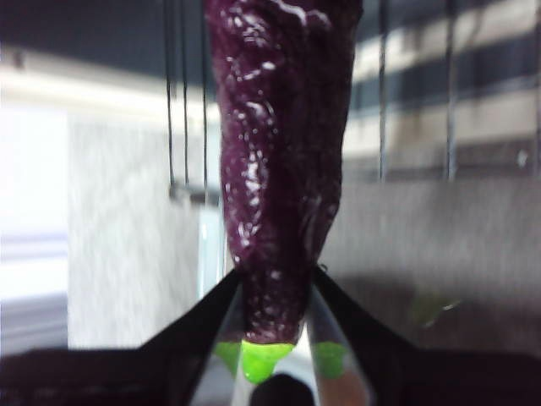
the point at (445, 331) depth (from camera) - 19.7 cm
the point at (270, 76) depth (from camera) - 8.8 cm
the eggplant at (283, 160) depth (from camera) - 9.5 cm
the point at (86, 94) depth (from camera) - 22.3 cm
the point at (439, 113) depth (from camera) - 19.9 cm
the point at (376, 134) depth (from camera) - 22.7 cm
